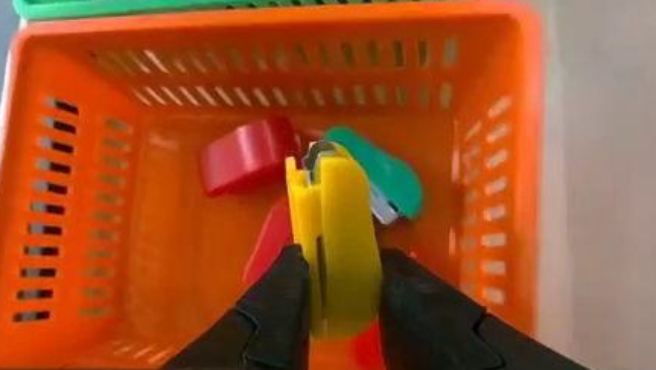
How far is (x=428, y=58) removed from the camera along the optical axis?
14.3 centimetres

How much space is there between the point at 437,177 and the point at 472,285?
0.040 meters

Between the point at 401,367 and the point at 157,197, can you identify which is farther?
the point at 157,197

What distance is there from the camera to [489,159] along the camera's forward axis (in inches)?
5.43

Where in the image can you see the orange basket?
(54,206)

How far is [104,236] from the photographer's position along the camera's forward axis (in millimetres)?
176

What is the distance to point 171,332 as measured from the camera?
0.582 feet

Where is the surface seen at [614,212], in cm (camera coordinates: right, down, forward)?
(9.1, 0.9, 16.1)

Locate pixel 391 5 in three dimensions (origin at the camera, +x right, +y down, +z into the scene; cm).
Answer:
(1.6, -4.6, 12.9)

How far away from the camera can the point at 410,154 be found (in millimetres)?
173

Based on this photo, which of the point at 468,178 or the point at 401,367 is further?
the point at 468,178

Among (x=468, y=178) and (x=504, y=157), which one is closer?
(x=504, y=157)

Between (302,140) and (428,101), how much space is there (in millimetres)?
46

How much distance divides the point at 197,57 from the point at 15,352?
0.347 ft

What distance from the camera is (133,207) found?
0.614 feet

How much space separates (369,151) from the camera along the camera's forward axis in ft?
0.522

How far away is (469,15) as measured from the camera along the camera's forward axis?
12.4 cm

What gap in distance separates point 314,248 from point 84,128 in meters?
0.112
